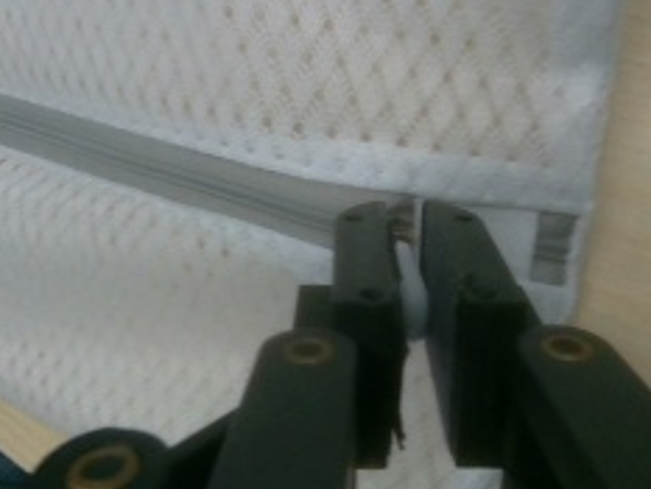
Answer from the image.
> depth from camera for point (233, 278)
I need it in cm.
Roughly 16.8 centimeters.
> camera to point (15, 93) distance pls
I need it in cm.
Roughly 21.1 centimeters from the viewpoint.
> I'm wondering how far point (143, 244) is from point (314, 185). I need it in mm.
Roughly 59 millimeters.
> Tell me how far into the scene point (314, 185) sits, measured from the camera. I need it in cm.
The camera is 15.4 centimeters from point (314, 185).
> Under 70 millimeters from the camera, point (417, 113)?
no
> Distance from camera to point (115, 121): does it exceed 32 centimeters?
no
